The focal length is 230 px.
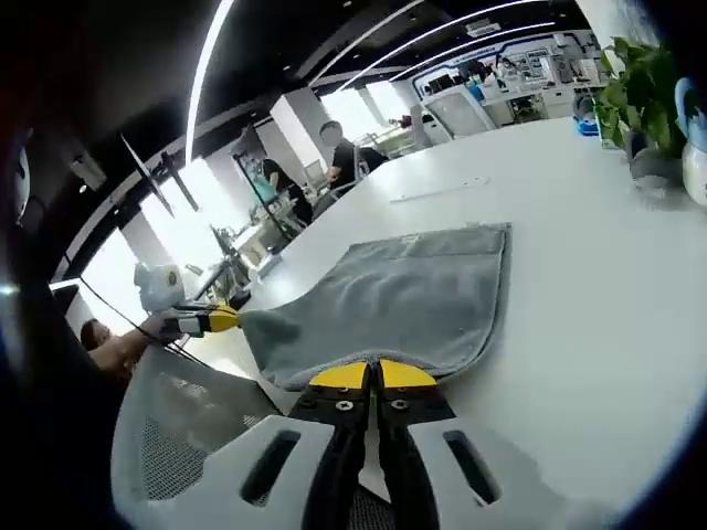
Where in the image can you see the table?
[595, 309]

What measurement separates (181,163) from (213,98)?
1.603 meters

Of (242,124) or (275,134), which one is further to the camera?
(275,134)

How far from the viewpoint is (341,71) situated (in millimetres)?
4181

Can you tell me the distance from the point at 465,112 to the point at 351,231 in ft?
3.075

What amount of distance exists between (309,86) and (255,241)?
13.007 feet

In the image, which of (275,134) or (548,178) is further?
(275,134)

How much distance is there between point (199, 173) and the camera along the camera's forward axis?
3654 mm

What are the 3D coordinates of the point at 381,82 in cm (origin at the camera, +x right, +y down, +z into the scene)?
(46.2, -516.0, 548.4)

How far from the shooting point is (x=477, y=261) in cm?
29.6

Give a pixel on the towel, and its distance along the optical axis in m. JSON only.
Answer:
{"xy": [409, 293], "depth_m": 0.322}

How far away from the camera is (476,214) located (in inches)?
15.39

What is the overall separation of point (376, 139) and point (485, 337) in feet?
12.292

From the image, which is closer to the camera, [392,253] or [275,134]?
[392,253]

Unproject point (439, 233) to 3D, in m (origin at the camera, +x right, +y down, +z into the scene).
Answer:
(0.131, -0.042, 0.403)

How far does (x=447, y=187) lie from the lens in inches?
21.99

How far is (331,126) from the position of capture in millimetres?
2225

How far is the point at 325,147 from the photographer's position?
4226 mm

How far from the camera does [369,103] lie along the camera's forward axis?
5.338m
